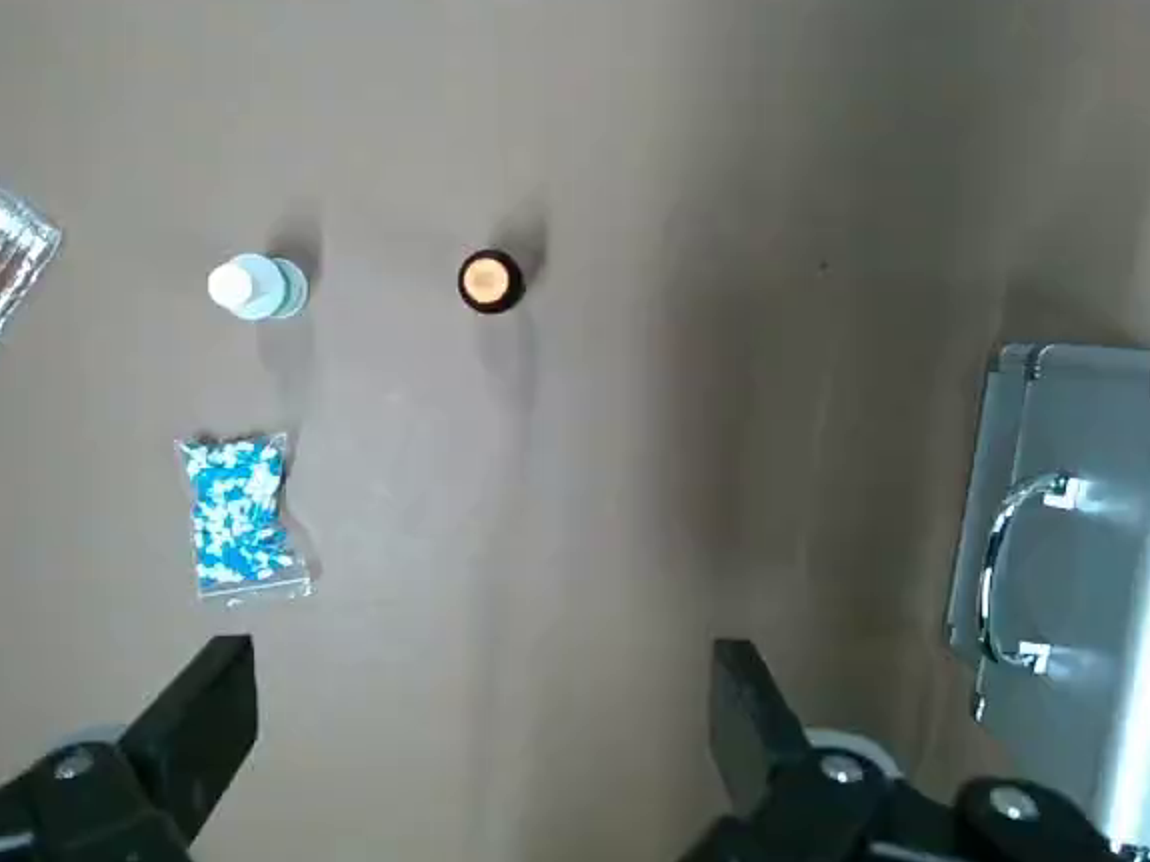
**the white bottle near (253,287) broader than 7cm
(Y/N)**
N.

